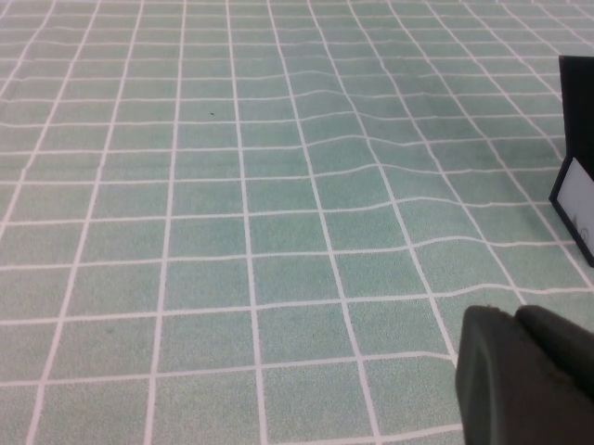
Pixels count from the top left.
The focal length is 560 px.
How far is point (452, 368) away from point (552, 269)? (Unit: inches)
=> Roughly 4.0 in.
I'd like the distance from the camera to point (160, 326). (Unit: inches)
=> Looks like 11.4 in.
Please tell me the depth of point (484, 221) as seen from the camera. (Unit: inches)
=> 14.1 in, roughly.
